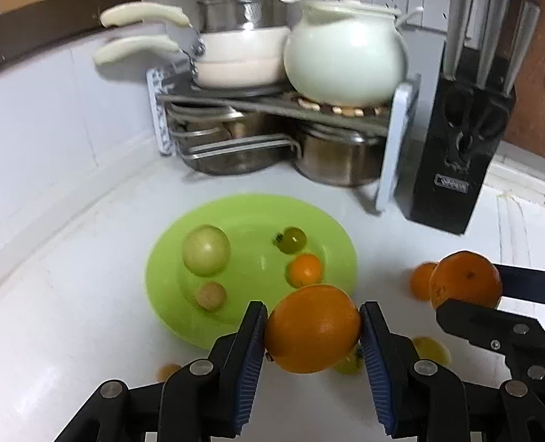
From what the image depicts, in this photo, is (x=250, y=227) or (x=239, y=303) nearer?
(x=239, y=303)

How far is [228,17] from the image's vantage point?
1.210 feet

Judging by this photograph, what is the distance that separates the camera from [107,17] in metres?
0.31

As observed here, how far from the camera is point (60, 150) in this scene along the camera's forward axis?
1.249ft

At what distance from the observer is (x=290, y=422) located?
0.667ft

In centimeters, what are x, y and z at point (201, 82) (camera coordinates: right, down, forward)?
(-11.1, -20.7, 42.7)

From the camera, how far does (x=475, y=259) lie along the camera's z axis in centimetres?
13.8

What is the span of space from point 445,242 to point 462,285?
253mm

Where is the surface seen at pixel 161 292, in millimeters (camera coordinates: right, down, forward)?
(-112, 69, 289)

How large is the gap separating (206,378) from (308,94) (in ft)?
1.13

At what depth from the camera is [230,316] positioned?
27.9 centimetres

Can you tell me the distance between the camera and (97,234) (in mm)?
389

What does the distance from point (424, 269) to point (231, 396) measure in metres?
0.26

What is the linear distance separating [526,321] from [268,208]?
0.33m

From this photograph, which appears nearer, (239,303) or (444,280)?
(444,280)

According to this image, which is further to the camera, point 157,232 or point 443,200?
point 157,232

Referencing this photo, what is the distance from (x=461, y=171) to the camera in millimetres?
318

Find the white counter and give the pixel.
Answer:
(39, 341)
